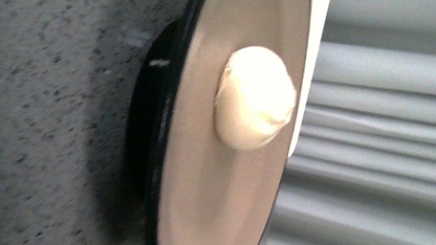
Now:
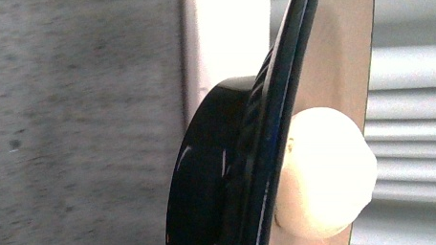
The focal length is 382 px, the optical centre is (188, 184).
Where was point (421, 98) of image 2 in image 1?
out of view
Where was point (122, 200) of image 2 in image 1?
hidden
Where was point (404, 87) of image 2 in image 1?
out of view
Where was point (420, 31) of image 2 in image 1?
out of view
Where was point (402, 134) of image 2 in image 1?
[429, 136]
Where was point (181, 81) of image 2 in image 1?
hidden
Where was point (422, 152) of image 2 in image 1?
out of view
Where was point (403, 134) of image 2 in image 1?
[431, 136]
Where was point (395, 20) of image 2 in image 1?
out of view
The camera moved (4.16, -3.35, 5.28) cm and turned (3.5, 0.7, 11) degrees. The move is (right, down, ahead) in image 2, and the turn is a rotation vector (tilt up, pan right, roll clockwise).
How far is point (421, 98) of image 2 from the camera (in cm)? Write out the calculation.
Same point in image 1: out of view, so can't triangulate
Depth ≈ 48.1 cm
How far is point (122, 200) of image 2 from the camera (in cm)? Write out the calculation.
Same point in image 1: hidden, so can't triangulate
Depth ≈ 22.4 cm
